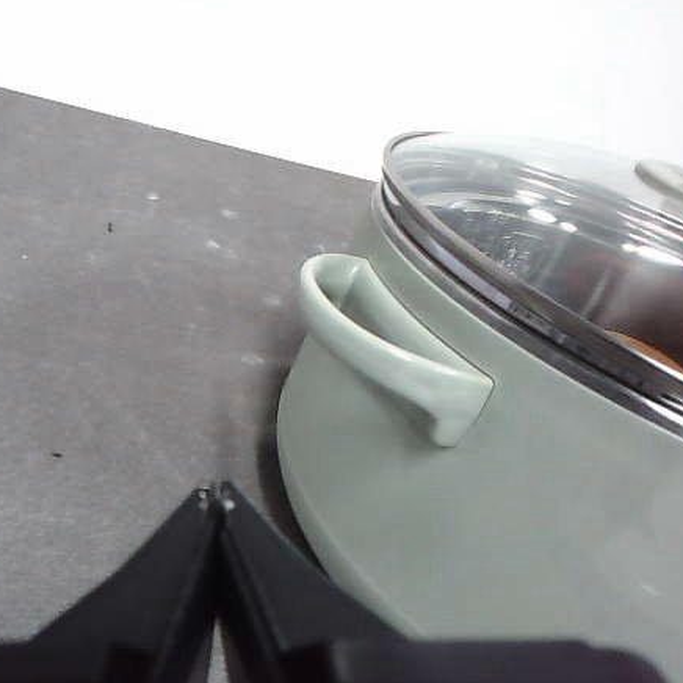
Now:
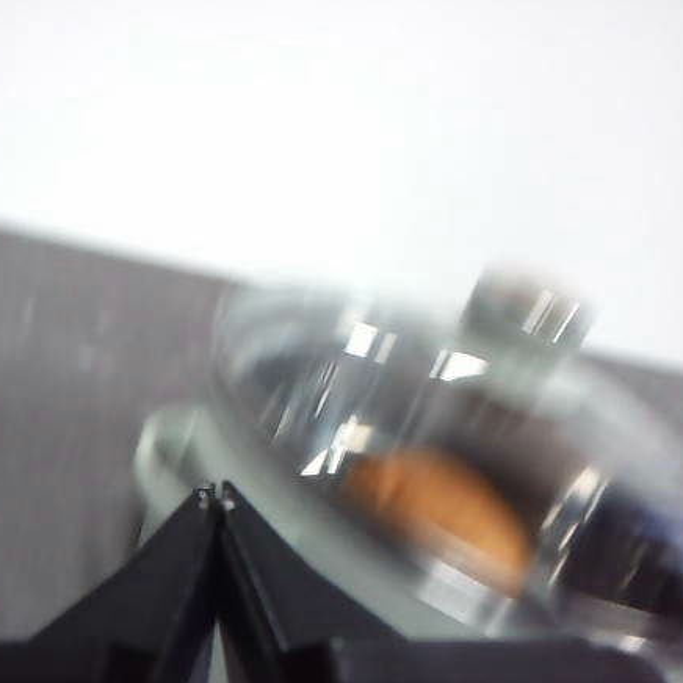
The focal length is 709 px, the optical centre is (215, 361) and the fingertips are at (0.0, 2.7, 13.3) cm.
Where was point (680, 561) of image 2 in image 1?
out of view
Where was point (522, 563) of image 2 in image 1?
out of view
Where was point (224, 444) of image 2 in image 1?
[395, 290]
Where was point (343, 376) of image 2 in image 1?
[525, 241]
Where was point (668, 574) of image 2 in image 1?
out of view
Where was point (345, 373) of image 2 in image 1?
[526, 238]
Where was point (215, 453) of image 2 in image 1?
[384, 297]
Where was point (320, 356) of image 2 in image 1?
[496, 216]
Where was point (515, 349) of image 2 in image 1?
out of view
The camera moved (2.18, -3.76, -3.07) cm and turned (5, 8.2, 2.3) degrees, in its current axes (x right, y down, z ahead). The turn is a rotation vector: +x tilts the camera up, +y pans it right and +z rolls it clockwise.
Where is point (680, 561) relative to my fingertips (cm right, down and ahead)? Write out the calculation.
In image 1: out of view, so can't triangulate
Estimated depth ≈ 29.7 cm
Right of the camera = (x - centre x) × depth / focal length = (680 - 215) × 29.7 / 709 = 19.5 cm
Down from the camera = (y - centre y) × depth / focal length = (561 - 361) × 29.7 / 709 = 8.4 cm
Offset = (right, down, depth) - fingertips = (19.5, 8.4, 29.7) - (0.0, 2.7, 13.3) = (19.5, 5.7, 16.4) cm
Would closing now pinch that exact spot? no
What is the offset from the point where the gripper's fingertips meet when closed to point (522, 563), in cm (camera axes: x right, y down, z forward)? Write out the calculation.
In image 1: out of view, so can't triangulate
Estimated depth ≈ 30.4 cm
Right of the camera = (x - centre x) × depth / focal length = (522 - 215) × 30.4 / 709 = 13.2 cm
Down from the camera = (y - centre y) × depth / focal length = (563 - 361) × 30.4 / 709 = 8.7 cm
Offset = (right, down, depth) - fingertips = (13.2, 8.7, 30.4) - (0.0, 2.7, 13.3) = (13.2, 6.0, 17.1) cm
Would closing now pinch that exact spot? no
